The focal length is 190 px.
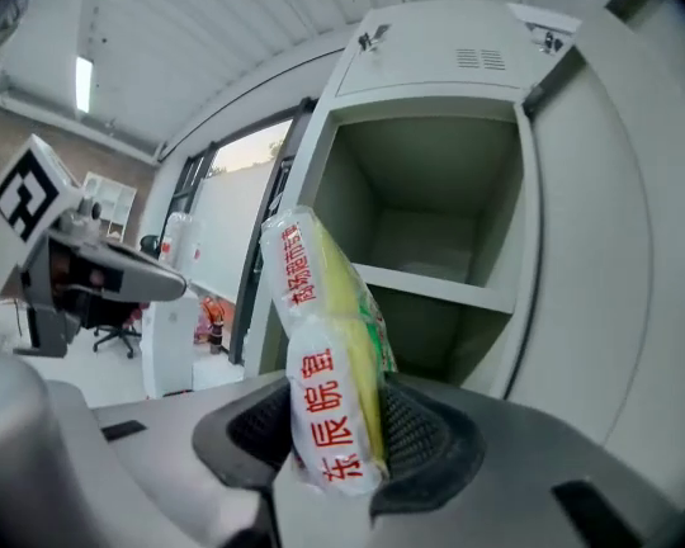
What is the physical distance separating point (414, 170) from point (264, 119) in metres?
2.062

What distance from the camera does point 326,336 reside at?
0.077 meters

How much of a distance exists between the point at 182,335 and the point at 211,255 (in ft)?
2.960

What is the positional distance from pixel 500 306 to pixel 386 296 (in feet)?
1.318

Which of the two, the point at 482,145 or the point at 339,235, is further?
the point at 339,235

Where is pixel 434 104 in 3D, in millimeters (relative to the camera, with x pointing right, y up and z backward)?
(111, 204, -172)

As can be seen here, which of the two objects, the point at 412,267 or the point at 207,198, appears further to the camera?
the point at 207,198

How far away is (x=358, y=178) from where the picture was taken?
37.5cm

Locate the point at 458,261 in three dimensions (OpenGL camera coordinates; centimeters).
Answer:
(32.1, 3.3, -48.2)

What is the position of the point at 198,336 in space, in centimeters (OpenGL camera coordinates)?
(-111.7, -49.0, -124.6)

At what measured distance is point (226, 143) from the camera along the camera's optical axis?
1.861 meters

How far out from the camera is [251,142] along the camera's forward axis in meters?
1.614

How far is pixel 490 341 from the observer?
0.206 meters

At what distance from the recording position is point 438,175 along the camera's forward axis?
0.333 meters

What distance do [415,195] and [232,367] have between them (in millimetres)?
1508

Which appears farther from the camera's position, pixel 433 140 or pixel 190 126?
pixel 190 126

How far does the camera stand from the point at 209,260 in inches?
63.68

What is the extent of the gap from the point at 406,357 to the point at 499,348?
37.8 cm

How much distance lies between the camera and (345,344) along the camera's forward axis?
0.248 feet

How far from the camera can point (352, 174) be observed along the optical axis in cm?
35.0

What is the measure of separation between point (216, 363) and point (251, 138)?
210.1cm

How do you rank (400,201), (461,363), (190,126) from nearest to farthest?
(461,363) → (400,201) → (190,126)

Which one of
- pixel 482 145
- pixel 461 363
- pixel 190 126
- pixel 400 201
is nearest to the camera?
pixel 482 145
